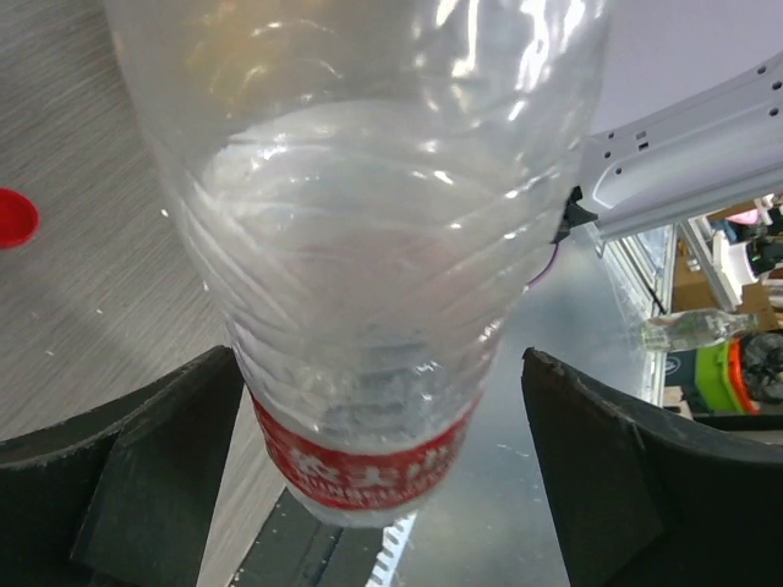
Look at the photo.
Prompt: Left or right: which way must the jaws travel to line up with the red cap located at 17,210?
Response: Left.

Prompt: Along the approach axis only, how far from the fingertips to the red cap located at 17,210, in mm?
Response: 129 mm.

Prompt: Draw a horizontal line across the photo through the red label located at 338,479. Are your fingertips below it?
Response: No.

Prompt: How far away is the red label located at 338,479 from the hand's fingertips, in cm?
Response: 5.1 cm.

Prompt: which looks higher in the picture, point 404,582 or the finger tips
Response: The finger tips.

